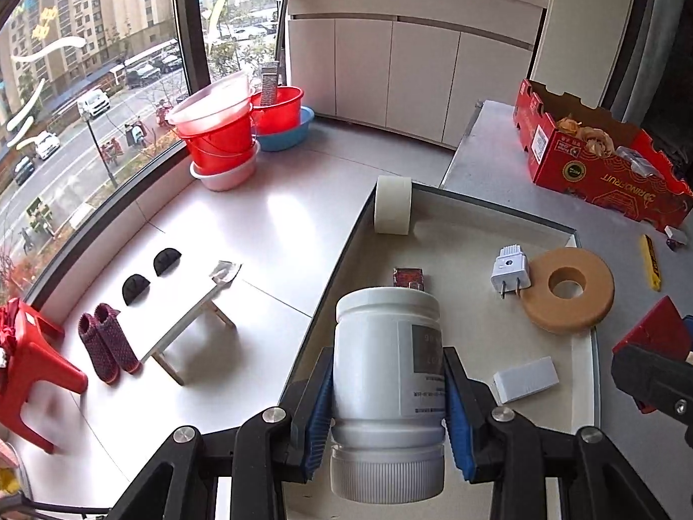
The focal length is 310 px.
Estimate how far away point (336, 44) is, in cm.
109.3
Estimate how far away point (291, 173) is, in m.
1.22
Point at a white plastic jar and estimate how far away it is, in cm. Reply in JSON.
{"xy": [388, 433], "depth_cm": 8.0}
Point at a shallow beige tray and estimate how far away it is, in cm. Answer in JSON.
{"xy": [457, 234], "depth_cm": 28.9}
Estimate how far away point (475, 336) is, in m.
0.23
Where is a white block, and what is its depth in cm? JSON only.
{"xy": [535, 376], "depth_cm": 19.6}
